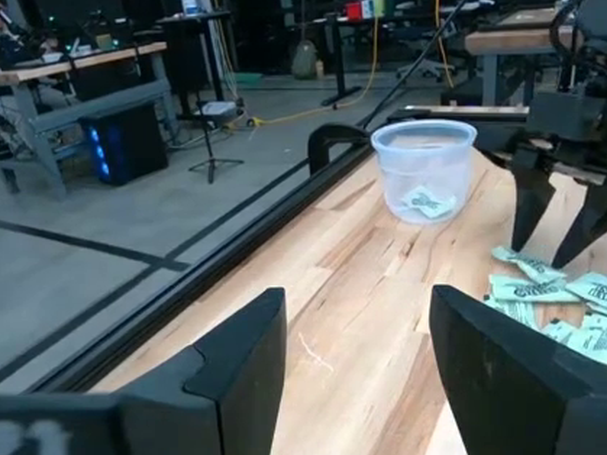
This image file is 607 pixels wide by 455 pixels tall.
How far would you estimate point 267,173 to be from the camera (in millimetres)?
3064

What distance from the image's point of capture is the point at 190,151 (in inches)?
146.30

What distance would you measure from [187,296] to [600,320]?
31.6 centimetres

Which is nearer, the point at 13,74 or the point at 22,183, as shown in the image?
the point at 13,74

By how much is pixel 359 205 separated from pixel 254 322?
0.468m

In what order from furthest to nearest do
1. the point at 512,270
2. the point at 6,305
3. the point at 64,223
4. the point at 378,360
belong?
1. the point at 64,223
2. the point at 6,305
3. the point at 512,270
4. the point at 378,360

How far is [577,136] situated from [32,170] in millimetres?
4194

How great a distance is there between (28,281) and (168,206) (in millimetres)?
848

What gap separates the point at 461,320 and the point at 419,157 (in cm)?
36.8

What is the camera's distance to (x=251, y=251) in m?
0.473

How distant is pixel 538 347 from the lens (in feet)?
0.237

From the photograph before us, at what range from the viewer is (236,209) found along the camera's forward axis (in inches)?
102.19

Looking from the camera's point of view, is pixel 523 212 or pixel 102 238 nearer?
pixel 523 212

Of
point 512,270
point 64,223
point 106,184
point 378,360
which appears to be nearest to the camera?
point 378,360

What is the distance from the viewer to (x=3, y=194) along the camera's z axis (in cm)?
334.0

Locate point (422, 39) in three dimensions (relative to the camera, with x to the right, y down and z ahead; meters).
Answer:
(0.923, -1.456, 3.595)

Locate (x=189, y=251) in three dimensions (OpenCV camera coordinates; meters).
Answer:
(-0.535, 0.112, 2.222)

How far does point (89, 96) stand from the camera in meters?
3.210

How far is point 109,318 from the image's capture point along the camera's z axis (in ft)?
5.983

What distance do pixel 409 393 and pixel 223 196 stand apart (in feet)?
8.484

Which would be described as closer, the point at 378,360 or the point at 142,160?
the point at 378,360

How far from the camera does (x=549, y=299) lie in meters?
0.340

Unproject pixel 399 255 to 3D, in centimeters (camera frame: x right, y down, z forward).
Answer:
(8.9, 2.6, 43.2)
